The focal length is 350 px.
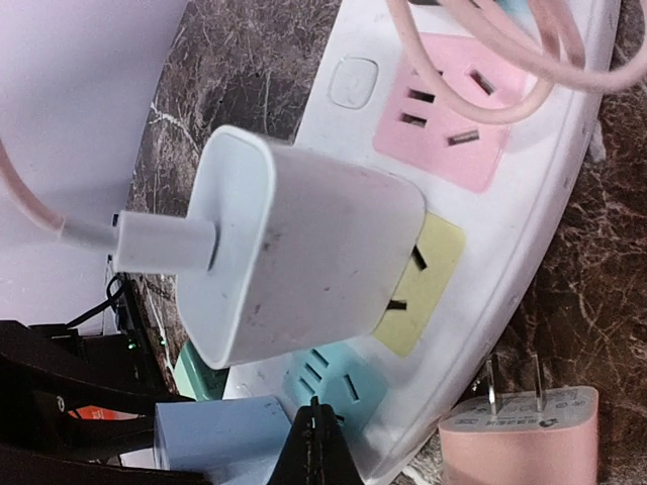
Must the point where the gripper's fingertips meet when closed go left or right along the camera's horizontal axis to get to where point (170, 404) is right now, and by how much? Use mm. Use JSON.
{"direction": "left", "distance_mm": 46}

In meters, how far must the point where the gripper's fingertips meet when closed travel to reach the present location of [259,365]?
0.036

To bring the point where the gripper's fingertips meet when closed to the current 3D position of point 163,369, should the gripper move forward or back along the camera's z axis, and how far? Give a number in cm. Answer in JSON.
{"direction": "forward", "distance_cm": 20.1}

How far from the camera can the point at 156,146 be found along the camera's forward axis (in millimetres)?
306

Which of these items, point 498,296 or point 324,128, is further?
point 324,128

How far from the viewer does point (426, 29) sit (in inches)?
2.84

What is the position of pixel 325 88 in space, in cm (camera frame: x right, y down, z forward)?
(0.3, -4.7, 9.8)

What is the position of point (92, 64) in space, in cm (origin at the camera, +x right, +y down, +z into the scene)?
(-24.8, -20.0, 29.7)

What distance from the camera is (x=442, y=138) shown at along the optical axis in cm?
7.2

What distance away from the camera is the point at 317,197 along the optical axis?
5.3cm

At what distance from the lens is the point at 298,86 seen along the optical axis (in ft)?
0.501

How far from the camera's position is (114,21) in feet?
0.919

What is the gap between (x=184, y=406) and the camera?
0.316 ft

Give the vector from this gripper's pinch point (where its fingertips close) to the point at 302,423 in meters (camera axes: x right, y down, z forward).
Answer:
(-0.003, -0.006, -0.014)

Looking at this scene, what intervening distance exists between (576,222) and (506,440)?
57mm

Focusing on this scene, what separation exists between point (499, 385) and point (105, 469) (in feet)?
0.371

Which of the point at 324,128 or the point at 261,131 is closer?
the point at 324,128

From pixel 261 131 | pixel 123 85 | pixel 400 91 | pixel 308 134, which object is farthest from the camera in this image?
pixel 123 85

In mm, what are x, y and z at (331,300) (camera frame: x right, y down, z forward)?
(3, 11, 67)

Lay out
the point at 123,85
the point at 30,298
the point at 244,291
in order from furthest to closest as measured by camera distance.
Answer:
the point at 30,298
the point at 123,85
the point at 244,291

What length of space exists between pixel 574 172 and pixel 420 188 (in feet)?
0.131

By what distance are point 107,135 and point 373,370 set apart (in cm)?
42.8

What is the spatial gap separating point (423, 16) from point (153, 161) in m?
0.305

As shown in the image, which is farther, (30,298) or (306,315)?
(30,298)

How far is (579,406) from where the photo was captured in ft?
0.197

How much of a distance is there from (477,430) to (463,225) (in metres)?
0.048

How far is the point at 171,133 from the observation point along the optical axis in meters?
0.275
